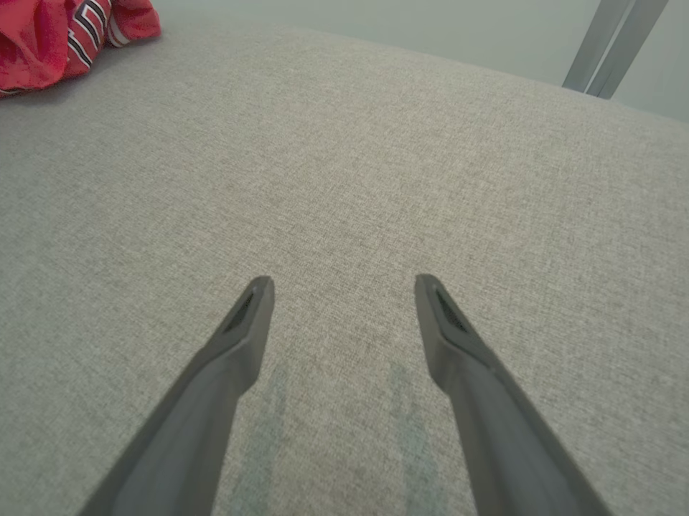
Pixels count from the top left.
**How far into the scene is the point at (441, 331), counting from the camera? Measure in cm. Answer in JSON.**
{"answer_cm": 8.5}

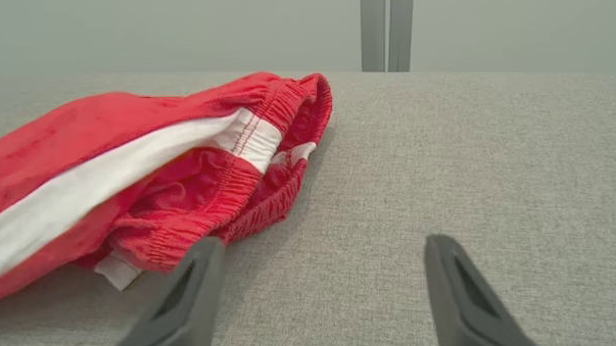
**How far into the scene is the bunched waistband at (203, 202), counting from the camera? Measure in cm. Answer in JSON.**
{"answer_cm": 23.1}

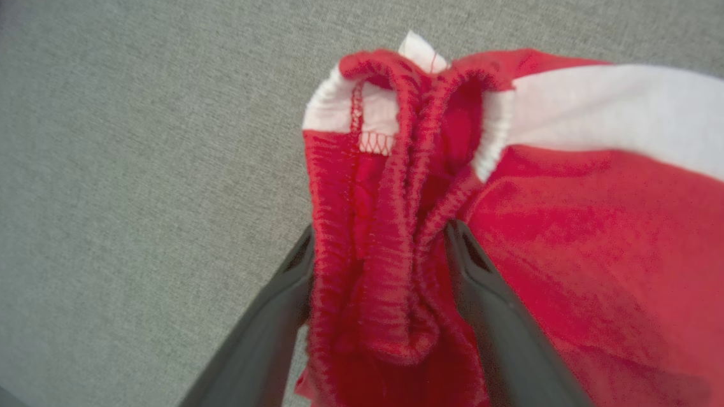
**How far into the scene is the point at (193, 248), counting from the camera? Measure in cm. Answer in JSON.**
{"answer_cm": 15.6}

